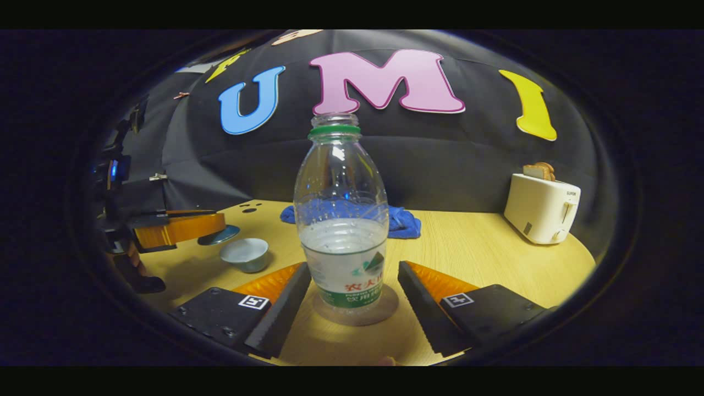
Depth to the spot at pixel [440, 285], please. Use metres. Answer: ~0.103 m.
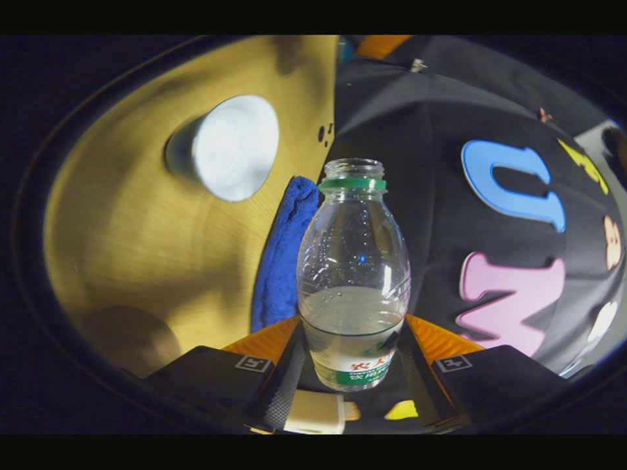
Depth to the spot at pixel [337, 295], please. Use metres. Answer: ~0.101 m.
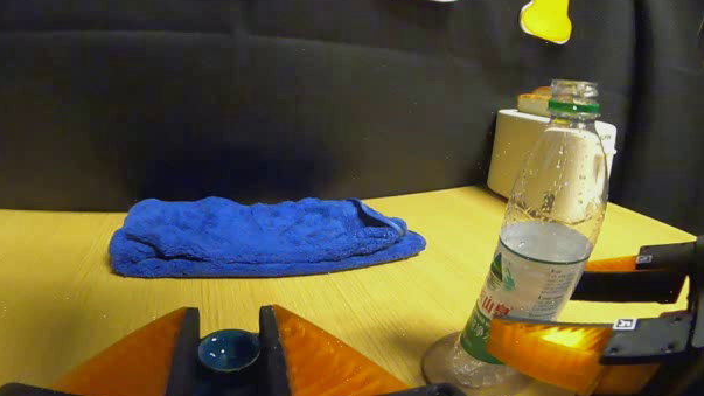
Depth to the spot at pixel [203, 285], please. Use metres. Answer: ~0.351 m.
